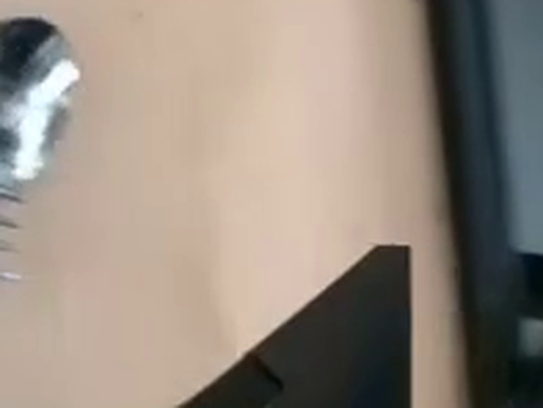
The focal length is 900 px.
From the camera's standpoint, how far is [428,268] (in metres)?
0.343

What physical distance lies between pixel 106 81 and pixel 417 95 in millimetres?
119

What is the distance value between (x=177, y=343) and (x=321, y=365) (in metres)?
0.224

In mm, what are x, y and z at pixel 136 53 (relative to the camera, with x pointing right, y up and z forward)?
(-40, 46, 285)

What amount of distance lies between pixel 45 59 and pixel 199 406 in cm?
19.6

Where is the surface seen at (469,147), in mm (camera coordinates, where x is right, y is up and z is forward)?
(76, 22, 336)

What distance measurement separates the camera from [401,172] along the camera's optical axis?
336 millimetres

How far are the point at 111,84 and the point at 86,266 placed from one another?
2.14 inches

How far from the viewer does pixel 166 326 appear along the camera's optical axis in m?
0.293

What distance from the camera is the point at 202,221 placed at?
0.298m

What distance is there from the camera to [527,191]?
1.545 metres

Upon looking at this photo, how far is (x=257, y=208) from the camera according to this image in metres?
0.307

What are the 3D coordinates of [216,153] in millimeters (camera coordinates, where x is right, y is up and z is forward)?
(-17, 17, 299)

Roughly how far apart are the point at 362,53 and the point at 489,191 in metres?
0.072

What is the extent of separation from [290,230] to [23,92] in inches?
4.02

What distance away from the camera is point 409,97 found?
336 mm

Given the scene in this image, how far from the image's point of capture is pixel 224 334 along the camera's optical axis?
302 millimetres

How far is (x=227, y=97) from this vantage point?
0.300 m
